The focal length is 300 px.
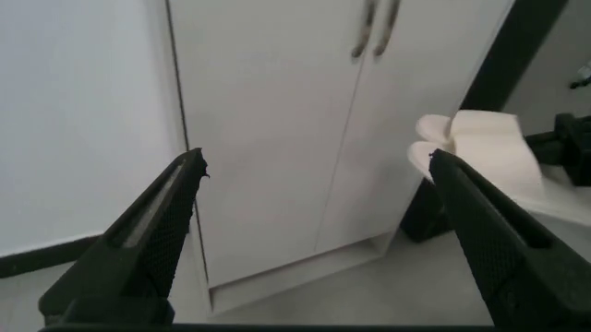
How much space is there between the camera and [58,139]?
547mm

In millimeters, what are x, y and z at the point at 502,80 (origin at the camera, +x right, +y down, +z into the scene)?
(369, -159, 520)

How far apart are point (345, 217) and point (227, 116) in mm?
401

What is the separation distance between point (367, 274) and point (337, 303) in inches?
5.11

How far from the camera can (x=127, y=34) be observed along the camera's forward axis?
1.631ft

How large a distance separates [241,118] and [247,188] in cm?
13.0

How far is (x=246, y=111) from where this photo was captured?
0.373 m

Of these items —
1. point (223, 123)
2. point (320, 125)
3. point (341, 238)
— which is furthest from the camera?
point (341, 238)

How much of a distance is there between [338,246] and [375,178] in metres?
0.220

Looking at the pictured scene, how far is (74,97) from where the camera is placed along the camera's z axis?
51.7 cm

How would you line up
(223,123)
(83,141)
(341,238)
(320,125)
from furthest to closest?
(341,238) > (83,141) > (320,125) > (223,123)

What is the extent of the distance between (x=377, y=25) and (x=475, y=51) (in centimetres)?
23.8

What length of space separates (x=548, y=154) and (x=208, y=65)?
35.7 cm

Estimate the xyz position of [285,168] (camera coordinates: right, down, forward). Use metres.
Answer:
(-0.012, -0.004, 0.476)

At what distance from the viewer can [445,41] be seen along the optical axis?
46.1 cm

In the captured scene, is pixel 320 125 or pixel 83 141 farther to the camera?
pixel 83 141

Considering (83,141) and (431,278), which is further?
(431,278)

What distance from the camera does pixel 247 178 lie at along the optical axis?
1.477ft

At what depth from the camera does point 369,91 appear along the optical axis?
454 millimetres

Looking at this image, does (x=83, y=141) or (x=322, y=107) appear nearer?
(x=322, y=107)

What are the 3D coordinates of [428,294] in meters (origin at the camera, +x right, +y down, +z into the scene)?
(0.372, 0.344, 0.821)

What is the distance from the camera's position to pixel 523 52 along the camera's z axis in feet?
1.573

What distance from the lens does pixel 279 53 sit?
0.346 meters
